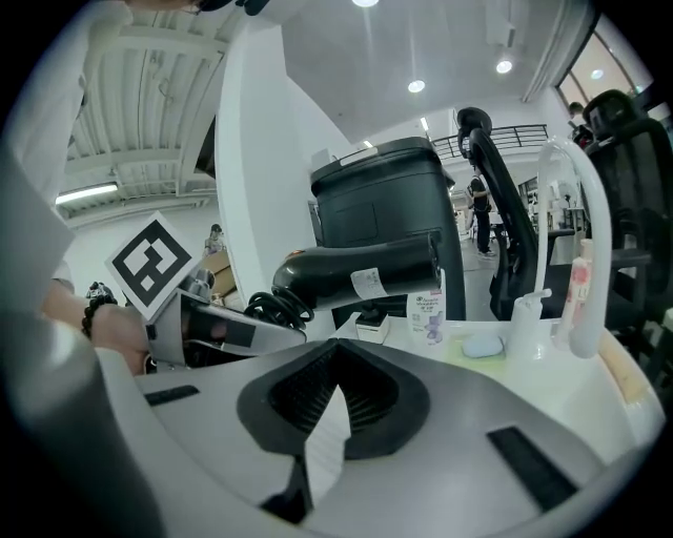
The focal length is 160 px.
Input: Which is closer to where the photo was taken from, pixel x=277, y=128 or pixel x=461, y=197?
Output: pixel x=277, y=128
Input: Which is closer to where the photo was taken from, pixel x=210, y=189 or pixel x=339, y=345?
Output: pixel x=339, y=345
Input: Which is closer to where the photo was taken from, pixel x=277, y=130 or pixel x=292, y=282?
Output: pixel x=292, y=282
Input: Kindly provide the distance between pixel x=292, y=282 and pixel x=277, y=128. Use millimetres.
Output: approx. 627mm
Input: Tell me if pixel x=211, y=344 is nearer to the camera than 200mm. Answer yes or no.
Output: yes
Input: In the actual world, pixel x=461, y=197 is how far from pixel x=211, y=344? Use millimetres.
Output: approx. 5887mm
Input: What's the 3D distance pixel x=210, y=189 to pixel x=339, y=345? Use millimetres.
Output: approx. 3913mm
